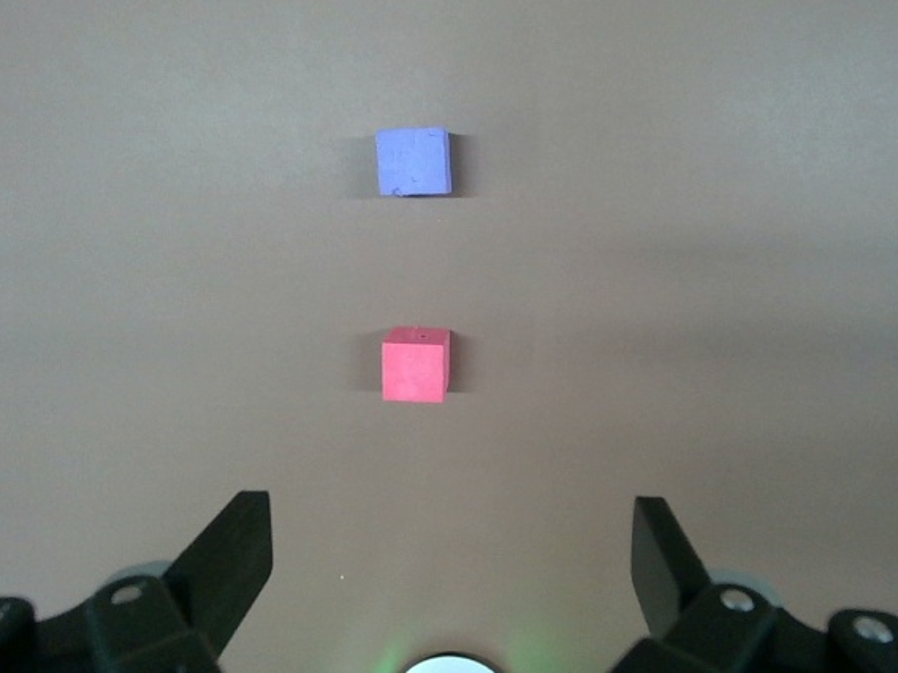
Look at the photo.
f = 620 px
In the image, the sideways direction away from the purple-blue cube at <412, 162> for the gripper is right.
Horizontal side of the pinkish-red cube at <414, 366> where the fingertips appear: right
